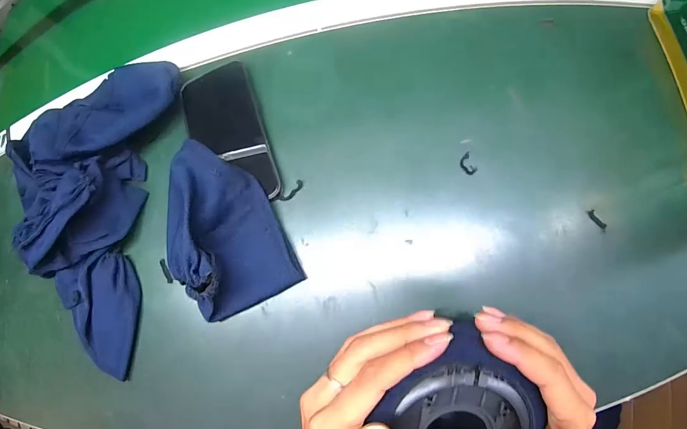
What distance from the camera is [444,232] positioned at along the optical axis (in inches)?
11.74

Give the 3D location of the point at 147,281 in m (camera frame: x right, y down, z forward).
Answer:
(-0.188, 0.065, 0.333)

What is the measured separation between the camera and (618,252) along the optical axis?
0.271 m

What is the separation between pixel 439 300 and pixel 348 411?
0.423 ft

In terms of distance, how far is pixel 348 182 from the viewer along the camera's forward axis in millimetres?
316

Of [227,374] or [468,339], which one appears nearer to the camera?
[468,339]

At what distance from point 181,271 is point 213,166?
0.291 feet

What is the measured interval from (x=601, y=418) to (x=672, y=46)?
101.0 centimetres

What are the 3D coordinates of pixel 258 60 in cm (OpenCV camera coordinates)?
(-8.4, -14.9, 34.9)

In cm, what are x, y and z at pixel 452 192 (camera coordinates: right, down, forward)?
(8.7, -1.8, 30.2)

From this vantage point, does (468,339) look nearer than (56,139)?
Yes

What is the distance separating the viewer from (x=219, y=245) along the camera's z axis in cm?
30.4

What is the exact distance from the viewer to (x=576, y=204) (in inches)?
11.20

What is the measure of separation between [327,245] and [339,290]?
38 millimetres

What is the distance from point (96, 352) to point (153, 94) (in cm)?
27.0

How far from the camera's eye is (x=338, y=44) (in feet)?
1.108

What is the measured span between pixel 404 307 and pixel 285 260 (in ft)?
0.335

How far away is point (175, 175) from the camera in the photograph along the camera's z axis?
0.949ft

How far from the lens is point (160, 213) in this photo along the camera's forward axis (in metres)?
0.344

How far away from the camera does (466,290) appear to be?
289 millimetres
